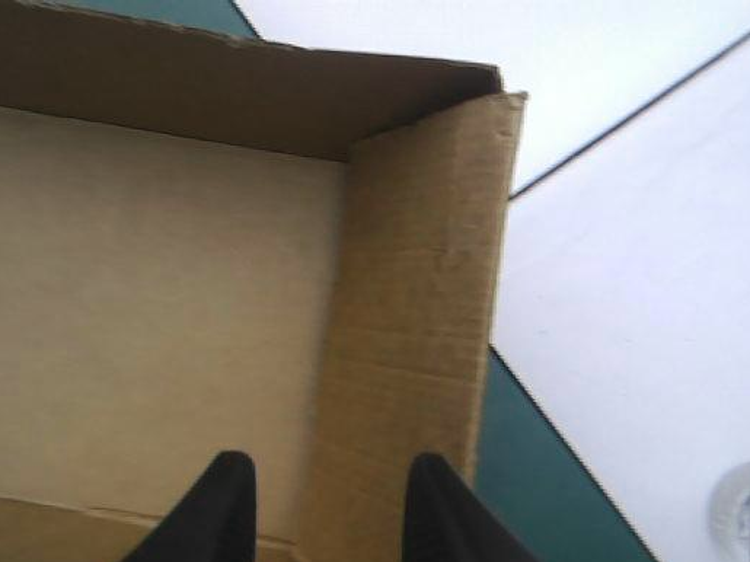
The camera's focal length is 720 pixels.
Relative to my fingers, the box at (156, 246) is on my left.
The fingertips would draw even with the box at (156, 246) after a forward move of 0.22 m.
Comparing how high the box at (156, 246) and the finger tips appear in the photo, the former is higher.
